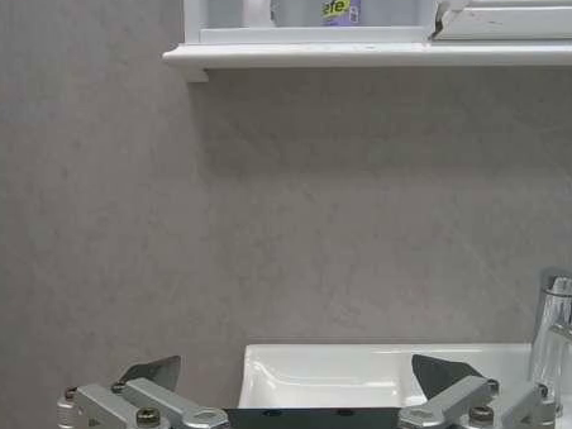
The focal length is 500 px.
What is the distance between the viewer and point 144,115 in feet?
2.229

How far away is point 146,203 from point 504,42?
0.481 m

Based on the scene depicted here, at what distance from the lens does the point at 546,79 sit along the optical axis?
670 mm

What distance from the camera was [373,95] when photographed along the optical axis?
67.3 cm

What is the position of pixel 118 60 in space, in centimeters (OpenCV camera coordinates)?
(-22.4, -20.6, 67.3)

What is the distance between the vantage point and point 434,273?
696mm

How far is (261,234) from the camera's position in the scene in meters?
0.692

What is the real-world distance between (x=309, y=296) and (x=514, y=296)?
0.288 metres

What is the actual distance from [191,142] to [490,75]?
0.403 meters

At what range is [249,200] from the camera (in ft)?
2.256

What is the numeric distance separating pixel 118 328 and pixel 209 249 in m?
0.179

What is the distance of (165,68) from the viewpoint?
0.674m

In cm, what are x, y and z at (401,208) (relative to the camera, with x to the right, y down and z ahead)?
(15.7, -0.8, 68.7)

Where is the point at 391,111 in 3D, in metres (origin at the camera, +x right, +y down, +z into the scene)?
(0.139, -0.135, 0.675)

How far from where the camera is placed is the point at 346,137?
26.69 inches

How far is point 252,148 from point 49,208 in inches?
11.71

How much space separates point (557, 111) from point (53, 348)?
77.6 cm

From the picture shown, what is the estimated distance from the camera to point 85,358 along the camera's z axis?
2.337ft
